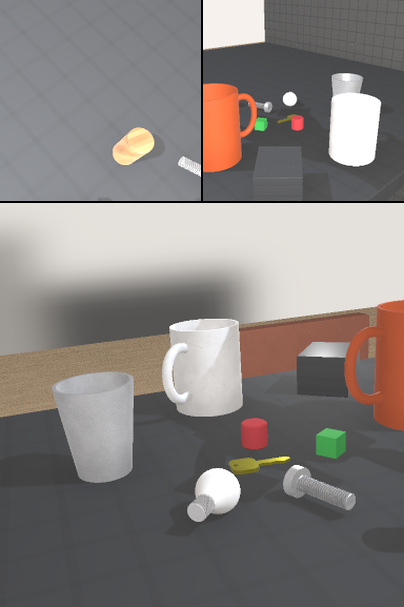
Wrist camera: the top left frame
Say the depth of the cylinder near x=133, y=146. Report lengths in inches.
The distance from the camera to the cylinder near x=133, y=146 is 11.8 in.
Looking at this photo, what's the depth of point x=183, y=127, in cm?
Point x=183, y=127 has a depth from the camera of 38.4 cm.
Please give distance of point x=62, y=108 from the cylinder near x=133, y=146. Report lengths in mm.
The real-world distance between point x=62, y=108 and the cylinder near x=133, y=146 is approximately 99 mm.
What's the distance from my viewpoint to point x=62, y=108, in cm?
The camera is separated from point x=62, y=108 by 35.2 cm.
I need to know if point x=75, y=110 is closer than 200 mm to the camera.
no
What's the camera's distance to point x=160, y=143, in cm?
Along the camera's viewing axis, point x=160, y=143 is 36.6 cm out.
